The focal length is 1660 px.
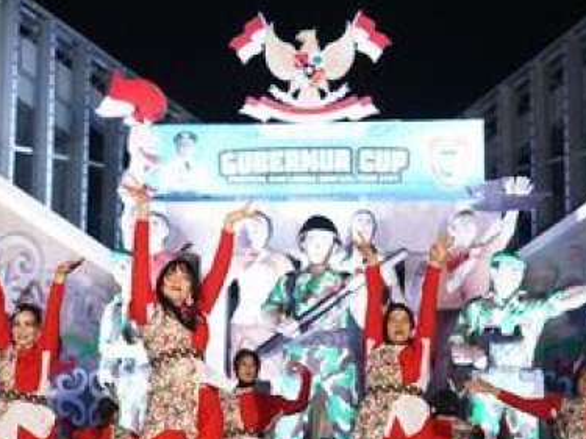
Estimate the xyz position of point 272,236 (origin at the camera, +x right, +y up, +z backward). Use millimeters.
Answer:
(-160, -135, -13085)

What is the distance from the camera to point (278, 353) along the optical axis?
39.1 feet

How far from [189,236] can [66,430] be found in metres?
1.85

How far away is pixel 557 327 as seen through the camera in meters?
12.6

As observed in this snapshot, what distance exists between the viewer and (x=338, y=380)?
11702 millimetres

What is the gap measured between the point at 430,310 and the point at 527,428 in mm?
4911

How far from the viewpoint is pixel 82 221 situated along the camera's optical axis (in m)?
19.2

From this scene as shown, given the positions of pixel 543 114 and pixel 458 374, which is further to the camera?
pixel 543 114

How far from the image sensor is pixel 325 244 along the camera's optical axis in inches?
476

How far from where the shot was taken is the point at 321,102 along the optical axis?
43.5 ft

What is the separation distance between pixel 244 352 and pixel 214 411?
165cm

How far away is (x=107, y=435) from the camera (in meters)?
7.56

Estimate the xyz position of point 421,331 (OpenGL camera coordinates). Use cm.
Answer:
(50, -44, -648)

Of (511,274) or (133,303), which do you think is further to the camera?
(511,274)

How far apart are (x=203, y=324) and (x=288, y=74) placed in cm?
741

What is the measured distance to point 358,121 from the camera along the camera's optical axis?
1330cm

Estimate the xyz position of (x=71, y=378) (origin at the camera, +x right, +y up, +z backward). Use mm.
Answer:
(-1735, -1247, -12899)

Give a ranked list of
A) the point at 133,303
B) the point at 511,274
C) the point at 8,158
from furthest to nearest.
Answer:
the point at 8,158 > the point at 511,274 > the point at 133,303

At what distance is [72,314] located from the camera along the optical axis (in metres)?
13.2

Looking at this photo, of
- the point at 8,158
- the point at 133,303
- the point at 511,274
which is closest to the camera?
the point at 133,303

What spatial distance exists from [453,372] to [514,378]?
1052 millimetres

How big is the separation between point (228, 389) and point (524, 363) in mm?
5170

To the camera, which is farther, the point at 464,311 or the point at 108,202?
the point at 108,202
